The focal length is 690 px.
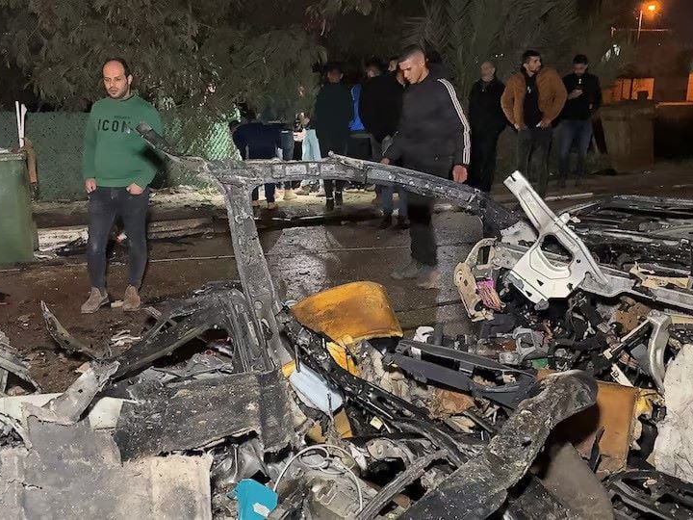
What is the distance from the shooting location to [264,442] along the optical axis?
7.69ft

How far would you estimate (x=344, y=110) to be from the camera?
385 inches

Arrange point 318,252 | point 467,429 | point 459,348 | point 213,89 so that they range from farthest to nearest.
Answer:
point 213,89 → point 318,252 → point 459,348 → point 467,429

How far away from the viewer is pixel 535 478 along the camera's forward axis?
2.34 metres

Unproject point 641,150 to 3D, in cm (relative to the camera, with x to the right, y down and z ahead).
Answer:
(614, -228, 1466)

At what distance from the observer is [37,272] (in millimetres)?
6806

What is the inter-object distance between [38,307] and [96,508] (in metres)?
4.16

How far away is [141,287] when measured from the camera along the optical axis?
20.9 feet

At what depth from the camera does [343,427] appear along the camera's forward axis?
2802 millimetres

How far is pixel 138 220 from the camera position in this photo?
5.41 metres

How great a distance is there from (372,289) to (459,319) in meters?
2.58

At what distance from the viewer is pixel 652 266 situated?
325 centimetres

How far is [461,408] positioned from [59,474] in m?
1.74

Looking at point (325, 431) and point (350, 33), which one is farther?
point (350, 33)

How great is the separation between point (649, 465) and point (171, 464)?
77.6 inches

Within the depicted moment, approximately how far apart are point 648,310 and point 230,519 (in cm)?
221

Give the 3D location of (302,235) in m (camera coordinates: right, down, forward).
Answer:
(-0.54, -0.30, 8.44)

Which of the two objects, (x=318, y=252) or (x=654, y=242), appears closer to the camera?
(x=654, y=242)

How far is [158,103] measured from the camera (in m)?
10.9

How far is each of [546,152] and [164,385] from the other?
893cm

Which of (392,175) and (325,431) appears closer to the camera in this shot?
(325,431)

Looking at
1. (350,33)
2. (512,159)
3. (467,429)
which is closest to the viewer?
(467,429)

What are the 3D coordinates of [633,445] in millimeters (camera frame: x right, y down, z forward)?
(1186, 767, 2906)
